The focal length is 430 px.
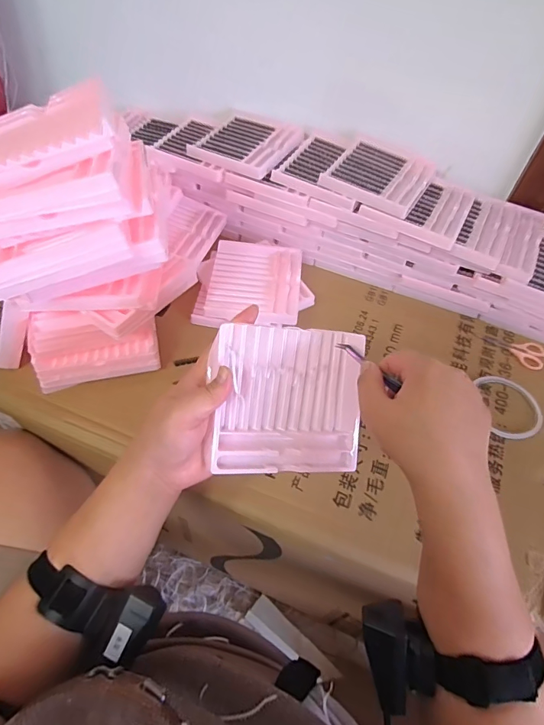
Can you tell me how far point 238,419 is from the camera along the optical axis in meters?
0.391

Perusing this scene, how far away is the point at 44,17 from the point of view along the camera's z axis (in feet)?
2.438

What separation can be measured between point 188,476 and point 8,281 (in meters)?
0.237

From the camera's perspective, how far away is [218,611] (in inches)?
35.26

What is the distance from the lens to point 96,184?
350 millimetres

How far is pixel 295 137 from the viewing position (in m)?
0.677

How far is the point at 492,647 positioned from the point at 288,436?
20.7 cm

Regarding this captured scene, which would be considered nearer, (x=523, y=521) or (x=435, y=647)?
(x=435, y=647)

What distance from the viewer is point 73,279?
1.330ft

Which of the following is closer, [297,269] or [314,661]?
[297,269]

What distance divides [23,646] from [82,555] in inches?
2.76

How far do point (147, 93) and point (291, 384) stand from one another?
83.4cm

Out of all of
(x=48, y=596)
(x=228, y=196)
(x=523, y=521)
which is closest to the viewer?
(x=48, y=596)

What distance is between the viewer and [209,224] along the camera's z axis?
2.236 feet

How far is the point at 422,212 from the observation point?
0.604 metres

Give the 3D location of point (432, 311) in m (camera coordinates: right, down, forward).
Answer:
(0.252, -0.082, 0.683)

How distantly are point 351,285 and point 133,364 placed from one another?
36.1cm

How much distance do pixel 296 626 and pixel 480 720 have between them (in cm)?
68.2

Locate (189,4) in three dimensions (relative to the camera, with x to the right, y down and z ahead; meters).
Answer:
(-0.159, -0.692, 0.809)

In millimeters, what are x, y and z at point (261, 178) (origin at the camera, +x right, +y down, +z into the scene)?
(-15, -271, 625)

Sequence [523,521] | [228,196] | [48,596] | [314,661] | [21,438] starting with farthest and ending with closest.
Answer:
[314,661] → [228,196] → [21,438] → [523,521] → [48,596]

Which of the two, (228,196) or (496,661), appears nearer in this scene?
(496,661)

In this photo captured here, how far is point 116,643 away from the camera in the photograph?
0.340 meters
